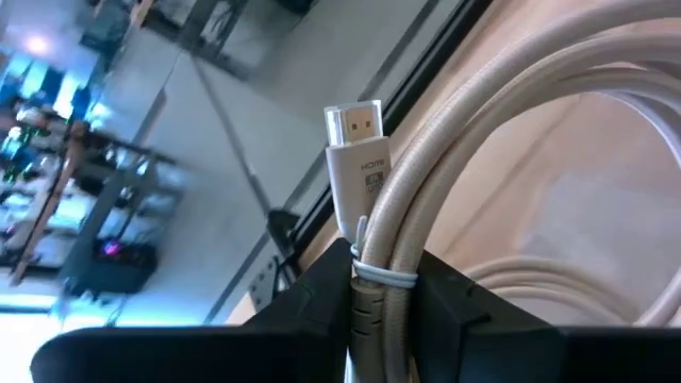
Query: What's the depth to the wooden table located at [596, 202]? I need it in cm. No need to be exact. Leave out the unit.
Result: 26
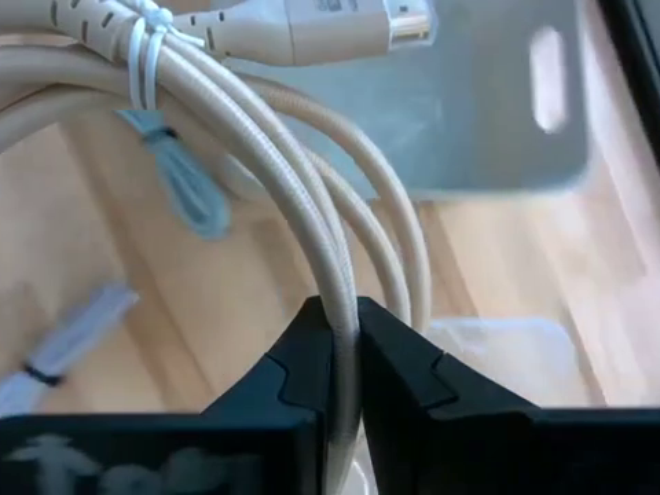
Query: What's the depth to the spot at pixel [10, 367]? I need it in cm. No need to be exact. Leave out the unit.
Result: 21
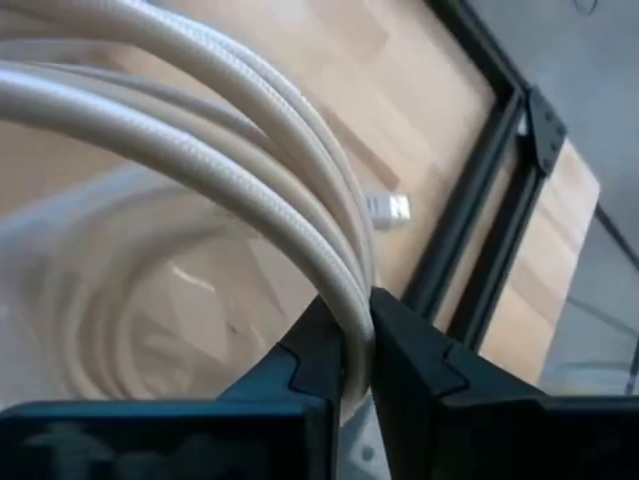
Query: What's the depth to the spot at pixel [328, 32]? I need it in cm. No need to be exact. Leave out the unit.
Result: 30
